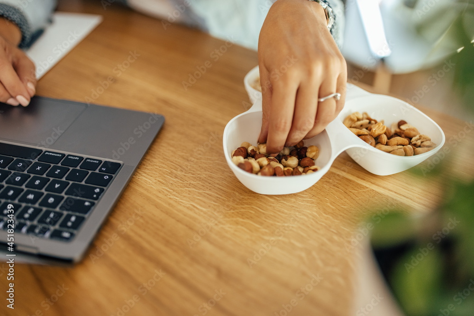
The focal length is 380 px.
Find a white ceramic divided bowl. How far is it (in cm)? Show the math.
Location: (334, 142)
Endpoints: (226, 158), (439, 127)
Apparent span = sqrt((439 - 226)^2 + (158 - 127)^2) = 215 px
True span ≈ 20.0 cm
Depth = focal length * true span / apparent span = 380 * 20.0 / 215 = 35.3 cm
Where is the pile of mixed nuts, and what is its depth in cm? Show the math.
Location: (388, 135)
Endpoints: (344, 121), (432, 148)
Apparent span = sqrt((432 - 344)^2 + (148 - 121)^2) = 92 px
True span ≈ 8.8 cm
Depth = focal length * true span / apparent span = 380 * 8.8 / 92 = 36.3 cm
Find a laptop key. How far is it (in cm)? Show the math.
Location: (84, 191)
Endpoints: (66, 190), (102, 192)
Apparent span = sqrt((102 - 66)^2 + (192 - 190)^2) = 36 px
True span ≈ 3.1 cm
Depth = focal length * true span / apparent span = 380 * 3.1 / 36 = 32.7 cm
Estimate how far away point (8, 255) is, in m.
0.30
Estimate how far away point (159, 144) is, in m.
0.40
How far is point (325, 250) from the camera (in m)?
0.31
